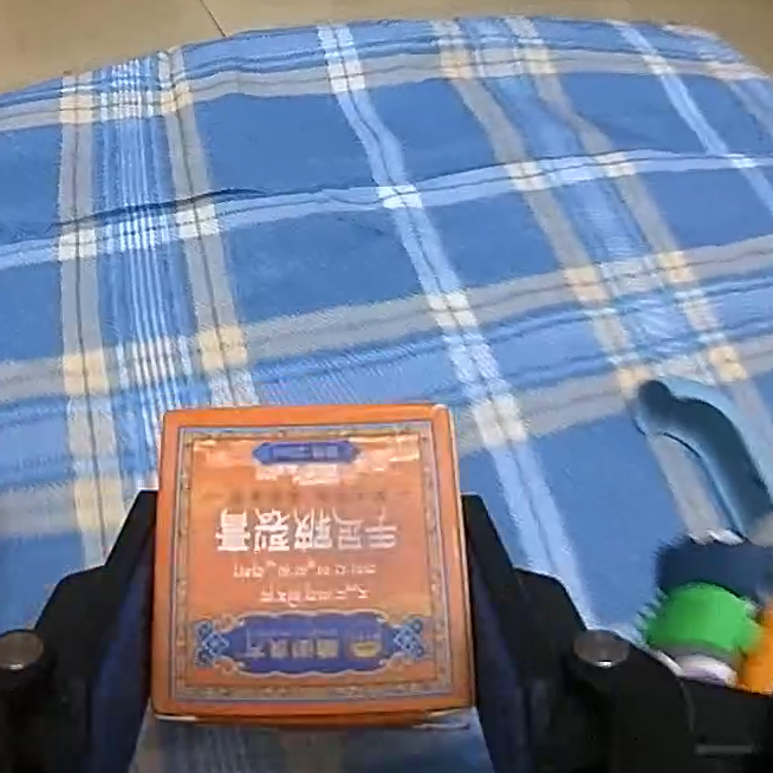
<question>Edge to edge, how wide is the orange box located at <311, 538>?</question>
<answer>Close to 1.7 in.</answer>
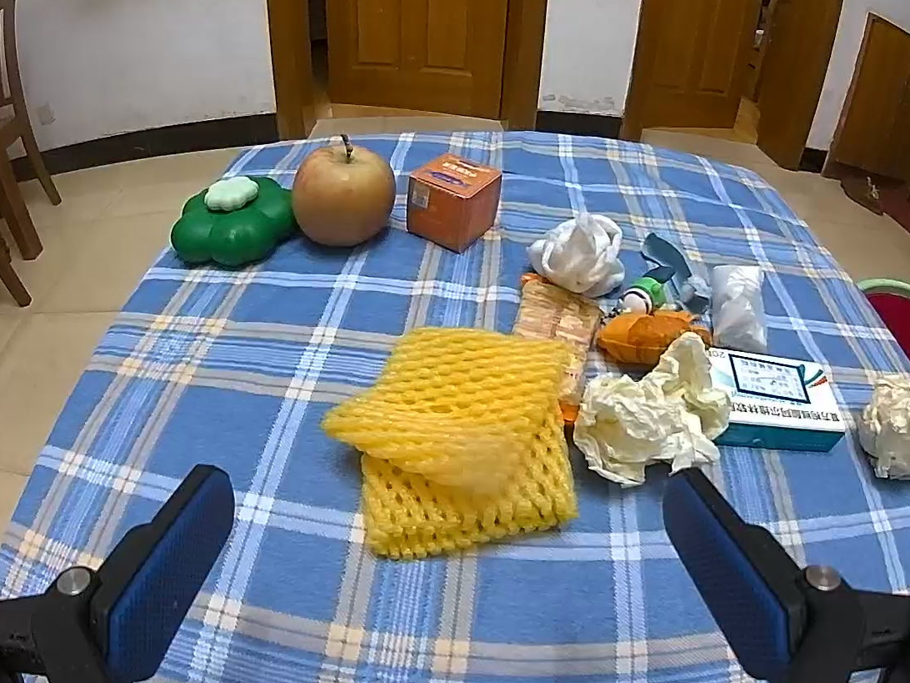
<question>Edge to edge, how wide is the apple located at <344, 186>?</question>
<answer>Close to 2.6 in.</answer>
